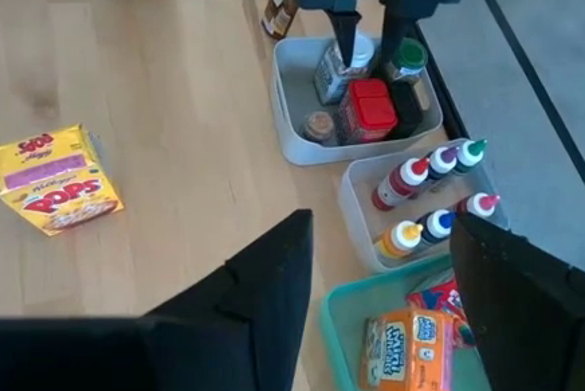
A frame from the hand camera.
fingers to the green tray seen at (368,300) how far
40.6 centimeters.

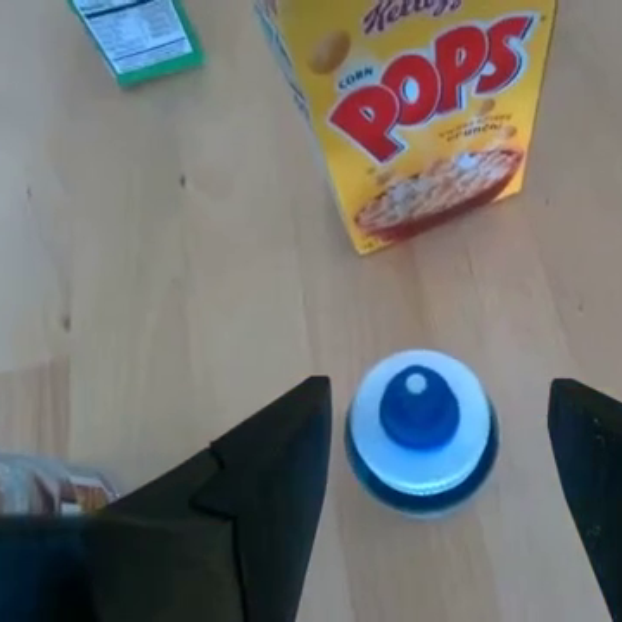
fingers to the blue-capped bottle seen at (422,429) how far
0.9 centimeters.

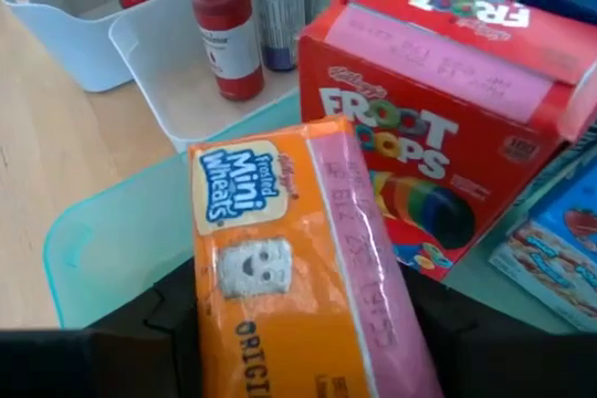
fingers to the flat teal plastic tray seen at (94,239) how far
9.4 centimeters.

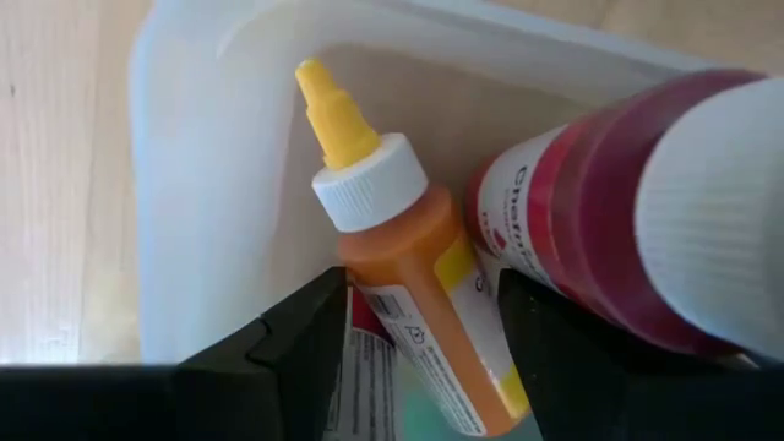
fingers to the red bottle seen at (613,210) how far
6.1 centimeters.

